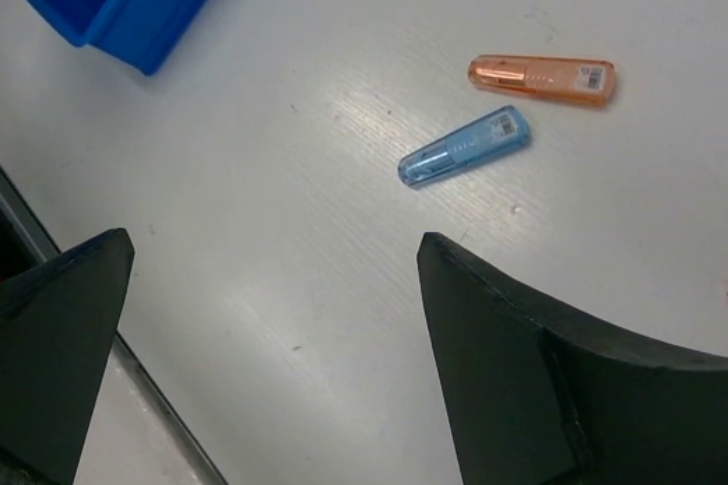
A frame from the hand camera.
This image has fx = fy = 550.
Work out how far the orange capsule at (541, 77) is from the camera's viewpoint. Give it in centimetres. 33.7 cm
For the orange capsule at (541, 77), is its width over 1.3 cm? yes
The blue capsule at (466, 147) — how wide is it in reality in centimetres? 2.6 cm
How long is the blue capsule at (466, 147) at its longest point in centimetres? 8.6 cm
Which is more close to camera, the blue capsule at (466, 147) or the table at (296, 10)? the blue capsule
